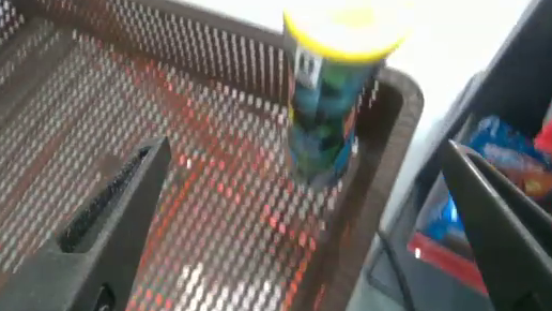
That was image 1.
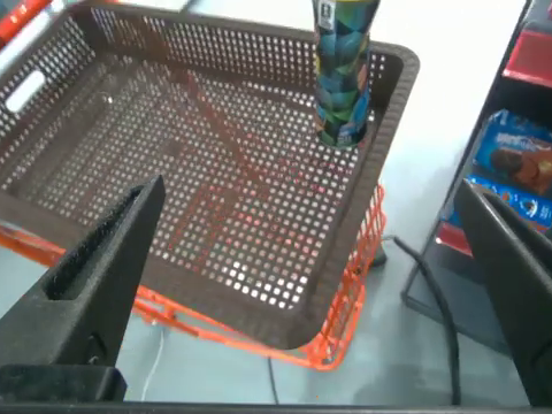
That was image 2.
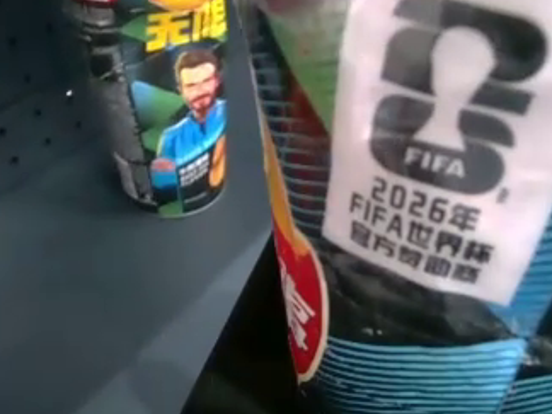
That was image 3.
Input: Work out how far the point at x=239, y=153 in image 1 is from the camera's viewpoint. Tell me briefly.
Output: I'd estimate 14.6 inches.
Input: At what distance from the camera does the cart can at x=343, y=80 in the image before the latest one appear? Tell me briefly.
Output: That's 14.1 inches.
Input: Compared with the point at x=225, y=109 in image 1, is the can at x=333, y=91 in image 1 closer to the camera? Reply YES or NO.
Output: YES
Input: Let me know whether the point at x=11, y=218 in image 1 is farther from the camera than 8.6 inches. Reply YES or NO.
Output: YES
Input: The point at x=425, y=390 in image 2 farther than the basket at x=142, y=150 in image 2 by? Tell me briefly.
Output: It's 15.5 inches farther away.
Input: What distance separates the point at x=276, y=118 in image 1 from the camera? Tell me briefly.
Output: About 15.1 inches.
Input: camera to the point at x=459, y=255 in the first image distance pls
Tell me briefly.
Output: 22.3 inches or so.
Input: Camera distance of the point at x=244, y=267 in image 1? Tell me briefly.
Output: Somewhere near 12.8 inches.
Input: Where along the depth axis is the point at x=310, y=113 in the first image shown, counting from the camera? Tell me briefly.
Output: It's about 8.7 inches away.
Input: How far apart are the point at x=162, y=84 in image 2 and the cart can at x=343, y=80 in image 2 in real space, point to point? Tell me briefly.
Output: My estimate is 12.6 inches.
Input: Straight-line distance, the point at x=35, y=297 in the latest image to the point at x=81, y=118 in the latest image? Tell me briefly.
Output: About 5.3 inches apart.
